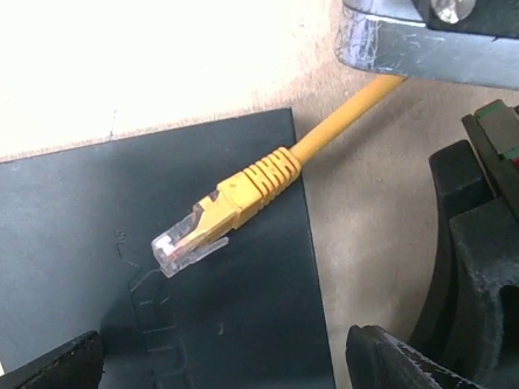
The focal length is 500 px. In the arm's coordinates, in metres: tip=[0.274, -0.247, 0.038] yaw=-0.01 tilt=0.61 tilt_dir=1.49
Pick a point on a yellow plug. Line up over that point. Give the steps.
Yellow plug: at (247, 190)
Going straight down, the gripper lands at: (233, 330)
Error right in the picture ≈ 0.004 m
Error up in the picture ≈ 0.044 m
Picture right, in the arm's axes = (cos(yaw), sin(yaw)) = (cos(-0.01), sin(-0.01)) = (1.000, -0.010)
Picture up, in the arm's axes = (-sin(yaw), cos(yaw)) = (0.010, 1.000)
Move = error right × picture right + error up × picture up = 0.004 × (1.000, -0.010) + 0.044 × (0.010, 1.000) = (0.004, 0.044) m
New position = tip + move = (0.274, -0.247) + (0.004, 0.044) = (0.278, -0.203) m
Length of the move = √(0.004² + 0.044²) = 0.044 m
Already lined up (within 0.02 m)? 0.044 ≥ 0.02, so no
